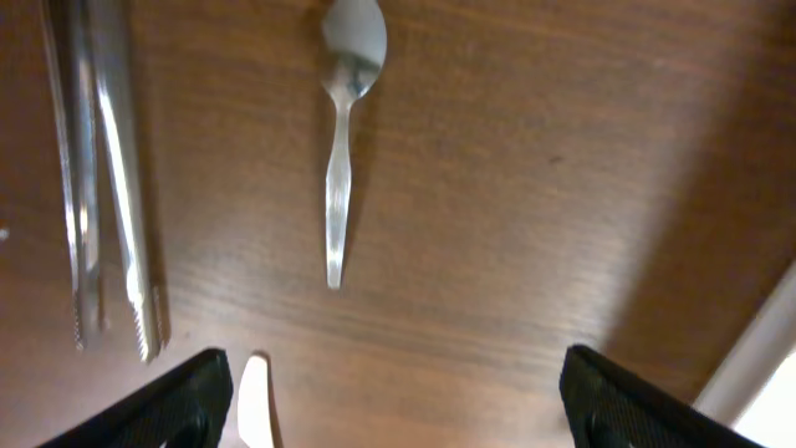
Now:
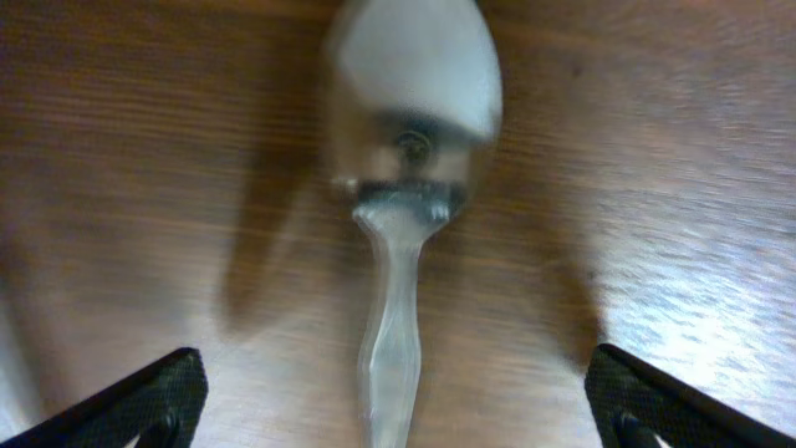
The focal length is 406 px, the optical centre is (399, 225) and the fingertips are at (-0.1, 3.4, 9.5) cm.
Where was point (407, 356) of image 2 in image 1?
[343, 171]
